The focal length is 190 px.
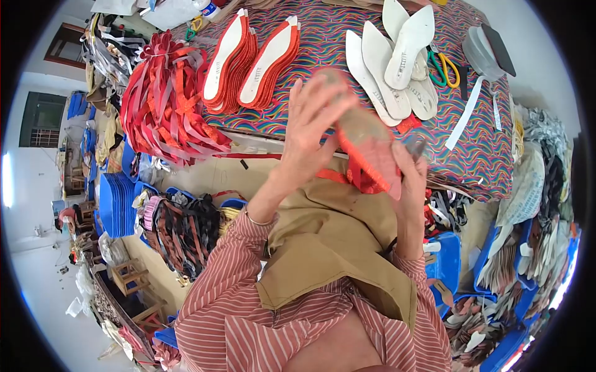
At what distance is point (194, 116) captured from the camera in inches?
17.50

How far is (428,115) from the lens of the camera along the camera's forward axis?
31.9 centimetres

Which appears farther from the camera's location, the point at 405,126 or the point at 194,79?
the point at 194,79

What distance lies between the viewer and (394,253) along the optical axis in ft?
1.114

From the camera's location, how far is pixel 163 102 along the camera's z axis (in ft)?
1.370

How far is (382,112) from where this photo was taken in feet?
1.151

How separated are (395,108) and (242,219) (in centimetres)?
38.0

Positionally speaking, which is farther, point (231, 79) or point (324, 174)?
point (324, 174)

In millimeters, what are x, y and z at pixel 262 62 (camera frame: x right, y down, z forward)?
(-75, -273, 365)

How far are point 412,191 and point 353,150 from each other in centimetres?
10.4

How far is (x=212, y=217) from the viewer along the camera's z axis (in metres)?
0.983

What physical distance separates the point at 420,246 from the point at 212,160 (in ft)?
4.359

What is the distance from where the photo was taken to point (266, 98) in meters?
0.402

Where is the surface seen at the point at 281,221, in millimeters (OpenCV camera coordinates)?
(-39, 102, 506)

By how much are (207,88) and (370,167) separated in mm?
360

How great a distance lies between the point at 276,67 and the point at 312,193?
0.317 metres

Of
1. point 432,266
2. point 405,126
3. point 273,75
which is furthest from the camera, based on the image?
point 432,266

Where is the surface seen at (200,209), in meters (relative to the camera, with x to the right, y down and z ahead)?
(-0.576, 0.158, 1.048)

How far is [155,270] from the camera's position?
65.20 inches

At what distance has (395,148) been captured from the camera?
227 mm

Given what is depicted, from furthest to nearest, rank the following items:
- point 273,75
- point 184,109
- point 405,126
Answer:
point 184,109 > point 273,75 > point 405,126

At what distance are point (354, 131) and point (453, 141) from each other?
30.2 centimetres

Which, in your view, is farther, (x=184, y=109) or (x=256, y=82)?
(x=184, y=109)
